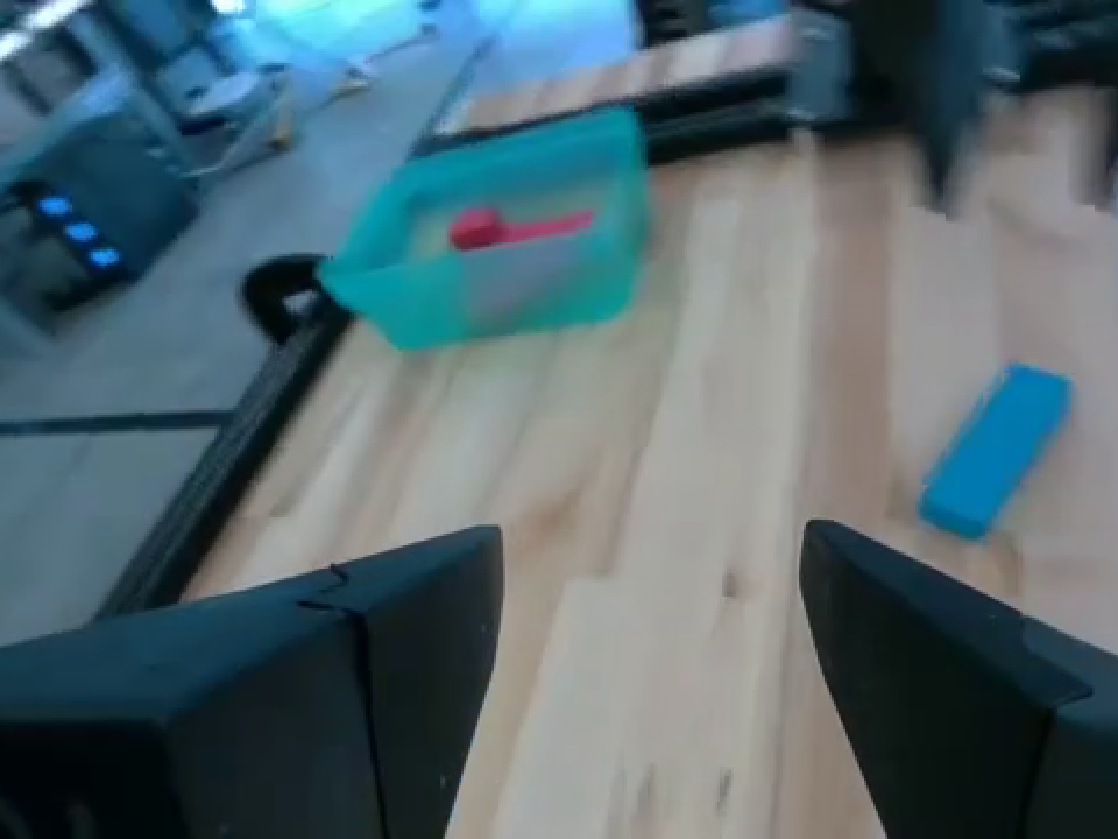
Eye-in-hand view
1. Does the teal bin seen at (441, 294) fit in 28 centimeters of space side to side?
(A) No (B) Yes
B
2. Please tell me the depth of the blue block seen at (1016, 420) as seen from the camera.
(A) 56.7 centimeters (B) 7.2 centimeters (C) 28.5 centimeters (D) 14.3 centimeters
C
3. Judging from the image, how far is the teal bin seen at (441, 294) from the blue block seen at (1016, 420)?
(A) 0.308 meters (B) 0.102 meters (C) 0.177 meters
A
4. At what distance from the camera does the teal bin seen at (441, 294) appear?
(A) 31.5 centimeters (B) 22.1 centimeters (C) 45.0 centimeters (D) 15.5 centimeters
C
